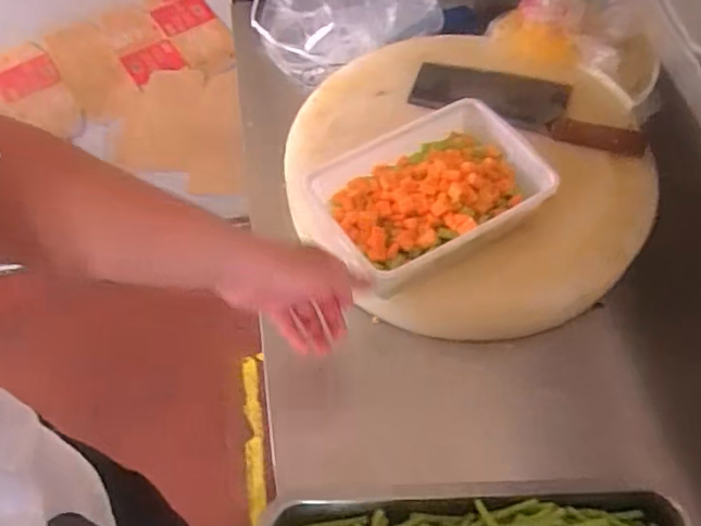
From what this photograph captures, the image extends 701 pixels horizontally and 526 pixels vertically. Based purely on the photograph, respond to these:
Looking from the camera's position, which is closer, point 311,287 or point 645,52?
point 311,287

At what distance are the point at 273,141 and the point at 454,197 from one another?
0.69m

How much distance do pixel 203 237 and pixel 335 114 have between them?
409mm

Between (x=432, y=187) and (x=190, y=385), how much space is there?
3.477 ft

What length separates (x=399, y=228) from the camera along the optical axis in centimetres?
73.6

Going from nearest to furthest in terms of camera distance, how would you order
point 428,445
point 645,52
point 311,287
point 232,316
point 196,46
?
point 311,287 < point 428,445 < point 645,52 < point 232,316 < point 196,46

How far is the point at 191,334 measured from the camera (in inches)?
64.99

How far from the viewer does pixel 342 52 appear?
102.3 cm

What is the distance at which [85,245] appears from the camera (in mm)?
506

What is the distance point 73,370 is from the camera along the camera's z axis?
1576mm

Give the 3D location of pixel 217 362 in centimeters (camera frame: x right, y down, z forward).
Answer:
(-33.3, 25.0, 164.1)

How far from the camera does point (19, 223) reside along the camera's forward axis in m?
0.48

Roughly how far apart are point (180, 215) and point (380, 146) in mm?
311

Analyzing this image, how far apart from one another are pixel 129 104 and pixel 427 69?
162.2 centimetres

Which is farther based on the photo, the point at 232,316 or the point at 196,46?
the point at 196,46

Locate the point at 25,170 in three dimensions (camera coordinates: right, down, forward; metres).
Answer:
(-0.230, -0.066, 0.462)

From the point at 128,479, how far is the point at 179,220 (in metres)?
0.70

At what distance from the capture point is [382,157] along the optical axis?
2.569ft

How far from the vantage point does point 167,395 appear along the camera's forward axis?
5.236ft

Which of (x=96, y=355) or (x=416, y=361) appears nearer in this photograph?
(x=416, y=361)

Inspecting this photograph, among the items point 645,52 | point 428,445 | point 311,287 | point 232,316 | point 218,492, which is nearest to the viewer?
point 311,287

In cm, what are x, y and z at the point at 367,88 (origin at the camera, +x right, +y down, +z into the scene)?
(2.4, -24.5, 91.5)

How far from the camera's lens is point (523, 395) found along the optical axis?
2.480 feet
